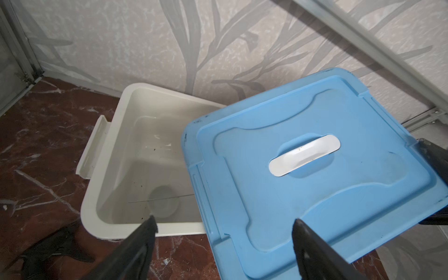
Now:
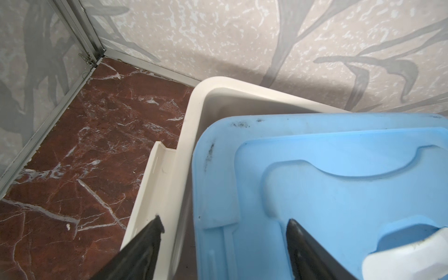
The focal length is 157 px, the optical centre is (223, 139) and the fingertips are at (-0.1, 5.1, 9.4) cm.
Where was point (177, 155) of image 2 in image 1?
[112, 125]
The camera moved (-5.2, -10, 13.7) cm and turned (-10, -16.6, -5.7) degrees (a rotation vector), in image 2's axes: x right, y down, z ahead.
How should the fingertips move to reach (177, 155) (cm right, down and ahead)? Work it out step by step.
Match in image 1: (112, 125)
Lens distortion: small, but non-square pixels can throw off triangulation
Estimated depth ≈ 13.3 cm
Right of the camera ≈ -3.8 cm
Down from the camera ≈ 1.2 cm
Offset = (right, down, depth) − fingertips = (-3.8, 1.2, 13.3) − (-0.1, 5.1, 9.4) = (-3.7, -3.9, 3.9) cm
Between the fingers? no
